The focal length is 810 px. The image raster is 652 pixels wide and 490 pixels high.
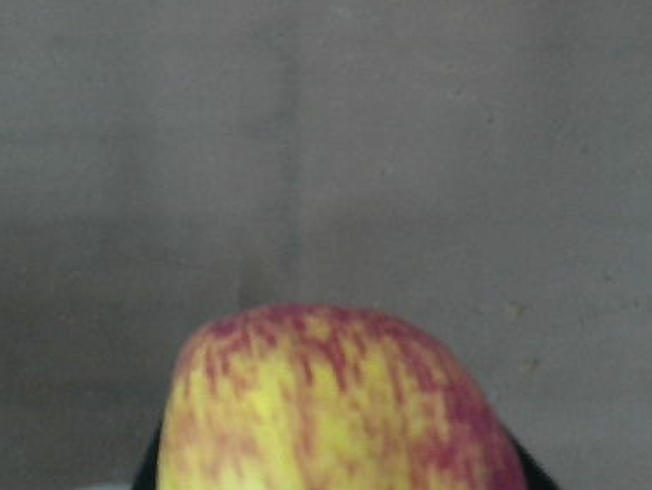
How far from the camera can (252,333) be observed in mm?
131

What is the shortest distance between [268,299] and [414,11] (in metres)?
0.072

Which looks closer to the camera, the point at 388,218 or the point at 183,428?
the point at 183,428

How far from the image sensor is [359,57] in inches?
6.93

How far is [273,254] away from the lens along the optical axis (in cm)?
18.4

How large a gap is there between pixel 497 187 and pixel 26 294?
11.0 centimetres

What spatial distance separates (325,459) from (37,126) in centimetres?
10.2

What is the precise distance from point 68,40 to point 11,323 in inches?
2.59

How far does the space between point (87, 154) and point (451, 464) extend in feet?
0.340

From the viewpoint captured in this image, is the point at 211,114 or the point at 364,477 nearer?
the point at 364,477

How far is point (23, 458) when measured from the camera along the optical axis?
0.620 feet

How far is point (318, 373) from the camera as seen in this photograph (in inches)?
4.81

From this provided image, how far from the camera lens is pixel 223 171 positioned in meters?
0.178

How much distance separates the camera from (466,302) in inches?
7.56

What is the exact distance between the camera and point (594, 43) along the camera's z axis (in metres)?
0.181

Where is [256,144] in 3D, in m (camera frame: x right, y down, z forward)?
(-0.016, -0.022, 0.178)

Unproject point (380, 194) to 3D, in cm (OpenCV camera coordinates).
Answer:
(1.2, -1.2, 18.4)

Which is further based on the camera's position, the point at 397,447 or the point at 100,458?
the point at 100,458

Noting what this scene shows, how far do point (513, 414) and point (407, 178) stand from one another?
64 mm

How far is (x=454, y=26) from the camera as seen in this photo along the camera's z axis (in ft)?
0.581

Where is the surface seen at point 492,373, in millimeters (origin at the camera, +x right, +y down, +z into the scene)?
(39, 30, 197)
